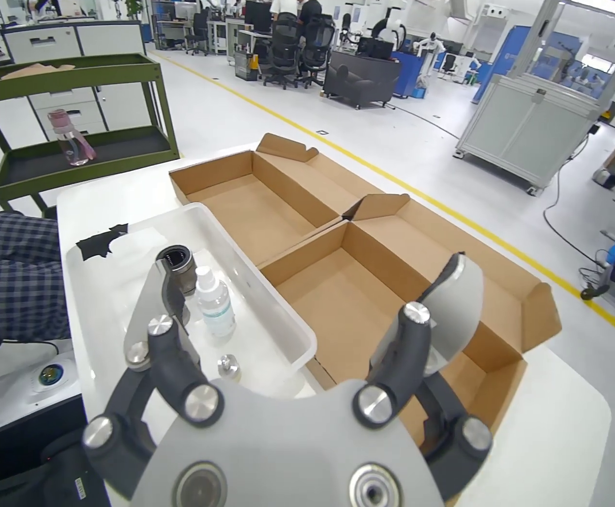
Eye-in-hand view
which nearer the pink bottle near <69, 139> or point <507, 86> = the pink bottle near <69, 139>
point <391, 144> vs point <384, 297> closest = point <384, 297>
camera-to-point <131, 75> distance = 69.6 centimetres
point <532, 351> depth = 36.8 centimetres
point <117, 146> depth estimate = 98.0 centimetres
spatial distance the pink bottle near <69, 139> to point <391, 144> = 248.4 centimetres
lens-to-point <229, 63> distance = 439.2 centimetres
